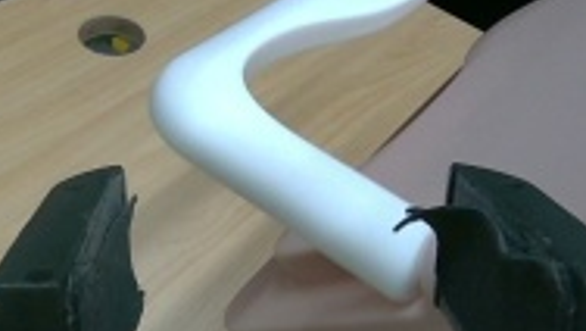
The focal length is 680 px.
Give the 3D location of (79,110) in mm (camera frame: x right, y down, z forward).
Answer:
(-143, -36, 447)

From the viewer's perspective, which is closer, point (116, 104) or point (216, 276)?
point (216, 276)

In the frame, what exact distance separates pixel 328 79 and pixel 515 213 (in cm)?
43.6

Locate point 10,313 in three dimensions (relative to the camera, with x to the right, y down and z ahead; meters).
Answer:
(-0.032, 0.017, 0.073)

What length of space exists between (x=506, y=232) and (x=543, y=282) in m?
0.011

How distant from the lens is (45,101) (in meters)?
0.446

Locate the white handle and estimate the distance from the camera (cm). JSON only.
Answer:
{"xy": [285, 176], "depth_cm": 16.0}

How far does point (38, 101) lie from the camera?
1.459 ft

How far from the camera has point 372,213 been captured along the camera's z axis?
0.154 metres

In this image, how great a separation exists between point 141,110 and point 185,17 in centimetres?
11.9

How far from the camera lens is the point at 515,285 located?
8.6cm

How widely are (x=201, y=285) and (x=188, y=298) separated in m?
0.011

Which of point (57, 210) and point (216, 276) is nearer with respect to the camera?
point (57, 210)

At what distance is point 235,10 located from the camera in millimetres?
564

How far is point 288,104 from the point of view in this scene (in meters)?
0.496

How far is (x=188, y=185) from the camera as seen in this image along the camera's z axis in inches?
16.50

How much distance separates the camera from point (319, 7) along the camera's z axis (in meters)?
0.207
